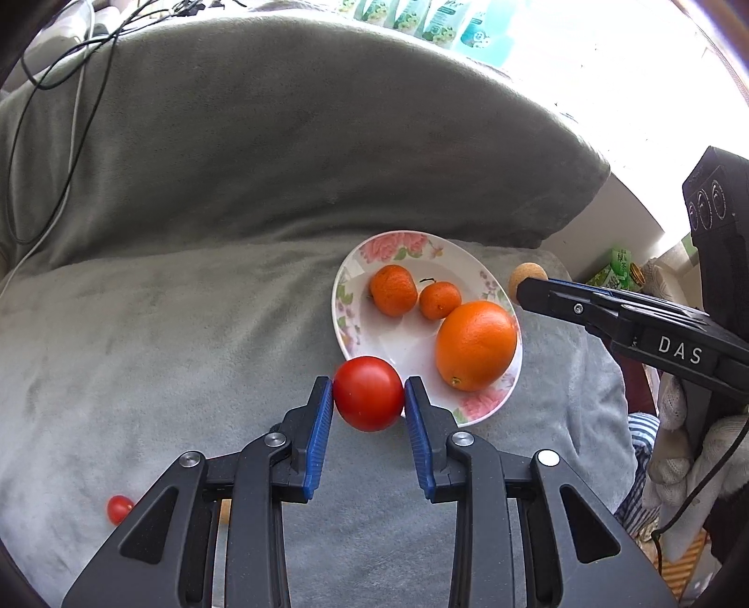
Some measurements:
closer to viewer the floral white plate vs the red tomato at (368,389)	the red tomato
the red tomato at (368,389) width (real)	2.8cm
